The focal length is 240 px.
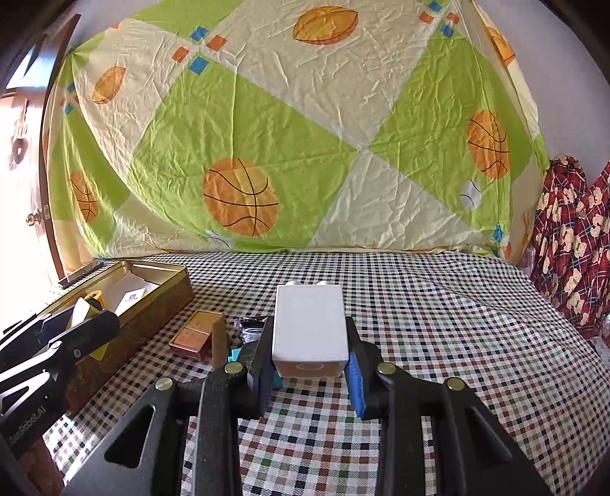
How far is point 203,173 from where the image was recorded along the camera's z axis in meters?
0.410

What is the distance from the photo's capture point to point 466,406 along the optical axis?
0.051 metres

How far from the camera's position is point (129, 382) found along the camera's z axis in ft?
0.556

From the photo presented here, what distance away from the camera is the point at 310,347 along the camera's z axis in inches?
3.58

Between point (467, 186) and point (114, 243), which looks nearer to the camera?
point (467, 186)

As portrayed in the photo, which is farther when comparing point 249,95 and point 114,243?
point 114,243

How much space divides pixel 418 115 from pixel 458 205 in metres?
0.205

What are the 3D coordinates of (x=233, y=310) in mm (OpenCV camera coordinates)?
(-102, 66, 307)

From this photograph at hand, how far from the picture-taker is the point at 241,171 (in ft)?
1.344

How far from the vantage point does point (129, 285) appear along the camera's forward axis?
34.9 cm

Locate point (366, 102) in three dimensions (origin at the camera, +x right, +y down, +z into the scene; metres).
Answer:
(0.110, -0.298, 0.352)

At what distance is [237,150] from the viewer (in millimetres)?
393

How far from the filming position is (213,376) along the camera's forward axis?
0.071m

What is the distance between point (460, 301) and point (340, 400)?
239 millimetres

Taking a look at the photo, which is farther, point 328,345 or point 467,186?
point 467,186

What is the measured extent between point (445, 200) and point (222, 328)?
0.460m

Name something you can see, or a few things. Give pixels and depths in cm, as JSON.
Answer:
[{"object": "white block", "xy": [310, 324], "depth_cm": 9.7}, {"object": "dark wrapper", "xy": [250, 326], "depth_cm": 22.5}, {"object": "gold tin", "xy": [160, 301], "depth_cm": 26.2}]

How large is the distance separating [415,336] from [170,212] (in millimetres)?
521
